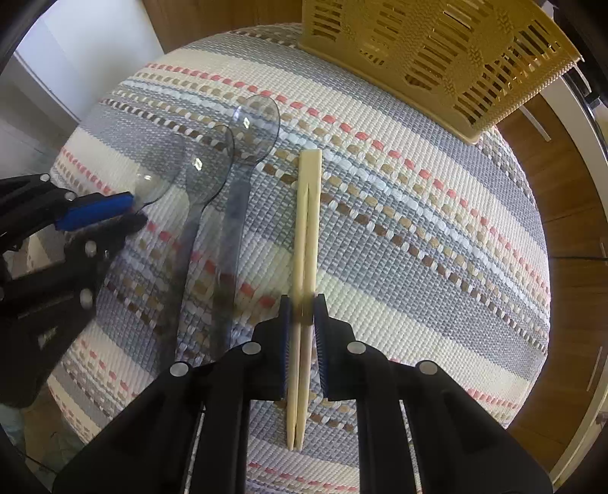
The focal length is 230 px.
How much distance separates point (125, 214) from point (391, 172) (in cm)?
17.1

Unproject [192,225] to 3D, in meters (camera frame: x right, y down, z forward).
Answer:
(-0.063, -0.013, 0.124)

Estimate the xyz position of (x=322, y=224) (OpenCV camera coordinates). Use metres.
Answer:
(0.010, -0.012, 0.128)

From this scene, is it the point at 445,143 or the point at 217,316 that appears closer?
the point at 217,316

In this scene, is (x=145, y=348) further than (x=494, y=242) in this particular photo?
No

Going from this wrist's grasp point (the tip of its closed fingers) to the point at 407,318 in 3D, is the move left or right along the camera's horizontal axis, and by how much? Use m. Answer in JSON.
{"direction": "right", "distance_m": 0.061}

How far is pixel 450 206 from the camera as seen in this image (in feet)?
0.441

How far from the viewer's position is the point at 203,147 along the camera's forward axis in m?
0.130

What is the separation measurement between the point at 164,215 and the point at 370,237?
0.123 meters

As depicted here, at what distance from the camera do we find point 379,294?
0.125 meters

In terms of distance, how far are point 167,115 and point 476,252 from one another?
246mm

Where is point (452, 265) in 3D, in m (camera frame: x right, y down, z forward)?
(0.098, 0.012, 0.130)

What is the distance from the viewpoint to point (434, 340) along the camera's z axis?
124 mm

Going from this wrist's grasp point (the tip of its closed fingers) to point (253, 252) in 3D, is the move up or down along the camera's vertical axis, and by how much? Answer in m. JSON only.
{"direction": "up", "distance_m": 0.033}

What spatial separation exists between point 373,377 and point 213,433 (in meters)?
0.049

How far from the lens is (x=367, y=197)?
13.1 centimetres

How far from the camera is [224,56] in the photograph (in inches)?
5.52

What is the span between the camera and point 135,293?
11.6cm

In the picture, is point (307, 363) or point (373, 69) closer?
point (307, 363)

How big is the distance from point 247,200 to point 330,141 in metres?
0.062

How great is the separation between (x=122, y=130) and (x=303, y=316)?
0.196 metres

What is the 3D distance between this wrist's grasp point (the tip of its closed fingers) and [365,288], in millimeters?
37

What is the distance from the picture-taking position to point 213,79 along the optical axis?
137 millimetres

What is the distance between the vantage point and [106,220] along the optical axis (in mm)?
96

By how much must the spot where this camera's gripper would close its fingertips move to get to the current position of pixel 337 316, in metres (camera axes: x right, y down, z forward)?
(0.018, 0.001, -0.006)
